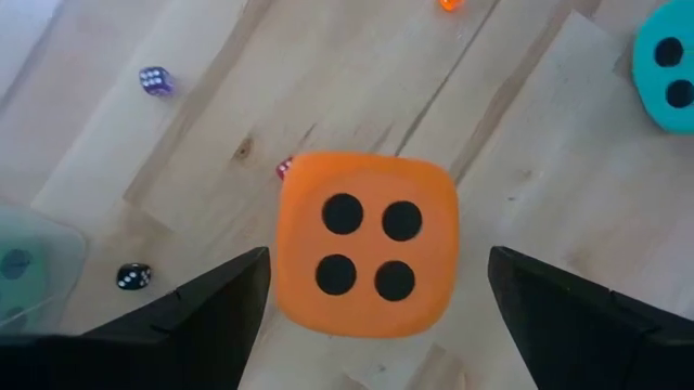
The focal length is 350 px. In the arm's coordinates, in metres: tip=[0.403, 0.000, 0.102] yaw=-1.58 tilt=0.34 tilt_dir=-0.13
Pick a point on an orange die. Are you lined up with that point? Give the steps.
Orange die: at (367, 226)
Spot straight below the gripper: (371, 243)
Error right in the image ≈ -0.001 m
Error up in the image ≈ 0.007 m
Image right, in the arm's axes = (cos(yaw), sin(yaw)) = (cos(-1.58), sin(-1.58)) = (-0.009, -1.000)
Image up, in the arm's axes = (-sin(yaw), cos(yaw)) = (1.000, -0.009)
Move = error right * image right + error up * image up = -0.001 * (-0.009, -1.000) + 0.007 * (1.000, -0.009) = (0.007, 0.001) m
Target = tip + move = (0.403, 0.000) + (0.007, 0.001) = (0.410, 0.001) m
Distance to move = sqrt(0.007^2 + 0.001^2) = 0.007 m
Lined up (within 0.02 m)? 0.007 < 0.02, so yes
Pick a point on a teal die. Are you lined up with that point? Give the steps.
Teal die: at (664, 47)
Spot straight below the gripper: (371, 243)
Error right in the image ≈ 0.179 m
Error up in the image ≈ 0.108 m
Image right, in the arm's axes = (cos(yaw), sin(yaw)) = (cos(-1.58), sin(-1.58)) = (-0.009, -1.000)
Image up, in the arm's axes = (-sin(yaw), cos(yaw)) = (1.000, -0.009)
Move = error right * image right + error up * image up = 0.179 * (-0.009, -1.000) + 0.108 * (1.000, -0.009) = (0.106, -0.180) m
Target = tip + move = (0.403, 0.000) + (0.106, -0.180) = (0.509, -0.180) m
Distance to move = sqrt(0.106^2 + (-0.180)^2) = 0.209 m
Lined up (within 0.02 m)? 0.209 >= 0.02, so no
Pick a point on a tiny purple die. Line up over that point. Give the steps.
Tiny purple die: at (155, 77)
Spot straight below the gripper: (371, 243)
Error right in the image ≈ -0.121 m
Error up in the image ≈ 0.090 m
Image right, in the arm's axes = (cos(yaw), sin(yaw)) = (cos(-1.58), sin(-1.58)) = (-0.009, -1.000)
Image up, in the arm's axes = (-sin(yaw), cos(yaw)) = (1.000, -0.009)
Move = error right * image right + error up * image up = -0.121 * (-0.009, -1.000) + 0.090 * (1.000, -0.009) = (0.091, 0.120) m
Target = tip + move = (0.403, 0.000) + (0.091, 0.120) = (0.494, 0.120) m
Distance to move = sqrt(0.091^2 + 0.120^2) = 0.151 m
Already lined up (within 0.02 m)? 0.151 >= 0.02, so no
